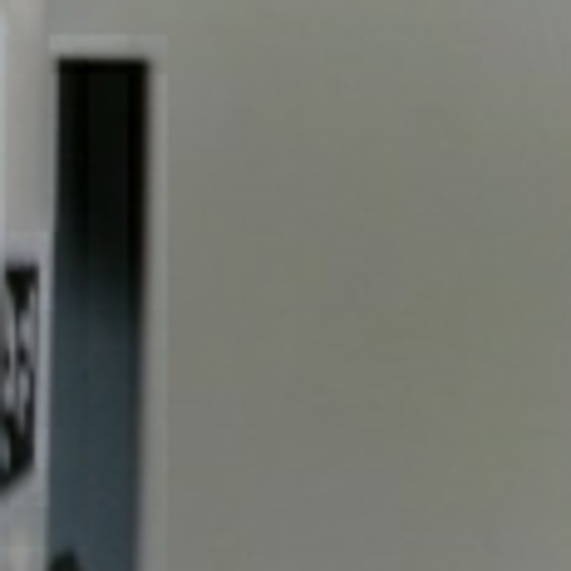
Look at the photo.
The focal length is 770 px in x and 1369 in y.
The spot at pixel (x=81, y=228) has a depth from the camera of 157mm.
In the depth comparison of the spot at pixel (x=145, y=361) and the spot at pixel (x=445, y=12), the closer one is the spot at pixel (x=445, y=12).
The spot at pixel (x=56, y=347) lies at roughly 163mm from the camera.
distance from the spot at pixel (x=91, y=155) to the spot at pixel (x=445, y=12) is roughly 85mm
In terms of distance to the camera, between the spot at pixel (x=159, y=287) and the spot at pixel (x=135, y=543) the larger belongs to the spot at pixel (x=135, y=543).
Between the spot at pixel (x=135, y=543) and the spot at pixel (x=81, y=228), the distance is 41mm.
